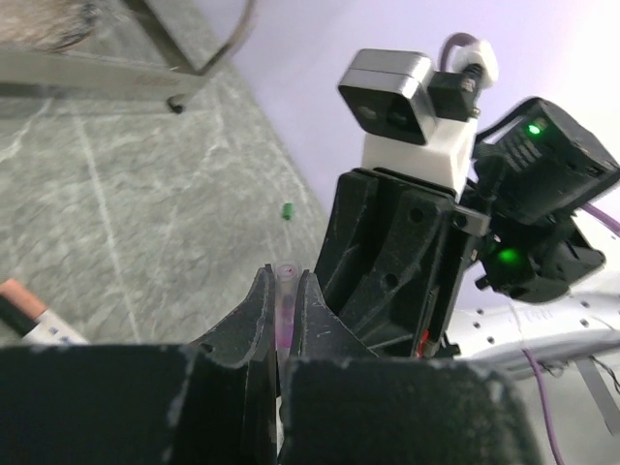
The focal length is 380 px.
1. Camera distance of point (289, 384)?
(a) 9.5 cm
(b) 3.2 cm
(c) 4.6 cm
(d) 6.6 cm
(b)
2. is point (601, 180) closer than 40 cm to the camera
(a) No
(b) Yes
(b)
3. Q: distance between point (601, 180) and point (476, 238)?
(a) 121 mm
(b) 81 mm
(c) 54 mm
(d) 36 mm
(b)
